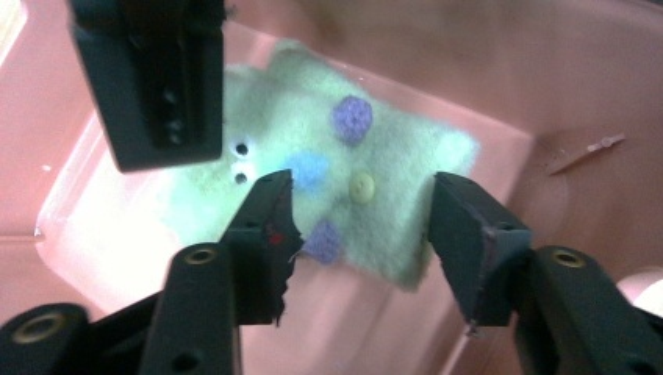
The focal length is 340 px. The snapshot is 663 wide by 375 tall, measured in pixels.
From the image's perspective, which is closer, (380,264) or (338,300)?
(380,264)

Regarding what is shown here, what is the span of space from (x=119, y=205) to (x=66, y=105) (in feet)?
0.213

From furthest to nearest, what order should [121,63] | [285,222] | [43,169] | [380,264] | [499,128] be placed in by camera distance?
[43,169] > [499,128] > [380,264] > [285,222] > [121,63]

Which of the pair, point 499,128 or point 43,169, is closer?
point 499,128

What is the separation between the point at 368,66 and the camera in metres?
0.161

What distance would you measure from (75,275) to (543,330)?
0.222m

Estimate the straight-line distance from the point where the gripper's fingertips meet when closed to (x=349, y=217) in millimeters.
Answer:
8

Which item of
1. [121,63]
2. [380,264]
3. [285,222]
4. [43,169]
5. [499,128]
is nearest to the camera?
[121,63]

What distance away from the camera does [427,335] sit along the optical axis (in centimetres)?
13.8

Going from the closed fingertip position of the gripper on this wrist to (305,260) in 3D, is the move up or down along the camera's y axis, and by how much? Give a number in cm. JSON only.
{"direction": "down", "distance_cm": 2.5}

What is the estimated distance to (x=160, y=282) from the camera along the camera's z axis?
174 mm

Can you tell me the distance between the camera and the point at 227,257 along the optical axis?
67mm

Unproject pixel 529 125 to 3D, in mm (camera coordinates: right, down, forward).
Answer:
(80, -25, 137)

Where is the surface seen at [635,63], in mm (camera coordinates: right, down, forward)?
(80, -33, 89)

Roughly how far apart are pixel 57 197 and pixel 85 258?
0.144 ft

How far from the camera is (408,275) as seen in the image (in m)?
0.112

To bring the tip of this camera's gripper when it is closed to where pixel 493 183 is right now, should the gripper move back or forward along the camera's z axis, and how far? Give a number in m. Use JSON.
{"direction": "forward", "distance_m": 0.029}

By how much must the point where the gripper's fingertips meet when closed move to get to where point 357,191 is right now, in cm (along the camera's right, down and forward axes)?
(-0.1, -0.6, 0.6)

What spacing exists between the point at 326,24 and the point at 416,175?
3.29 inches

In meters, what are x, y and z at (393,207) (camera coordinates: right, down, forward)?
(0.021, 0.006, 0.114)

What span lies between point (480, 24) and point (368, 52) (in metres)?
0.056

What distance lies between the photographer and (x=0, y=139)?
0.172 meters

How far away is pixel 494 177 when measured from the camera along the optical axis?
0.143m

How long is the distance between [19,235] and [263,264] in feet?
0.656

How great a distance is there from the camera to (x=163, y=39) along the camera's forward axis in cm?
5.5

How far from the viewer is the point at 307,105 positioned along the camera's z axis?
123 mm

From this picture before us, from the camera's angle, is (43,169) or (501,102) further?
(43,169)
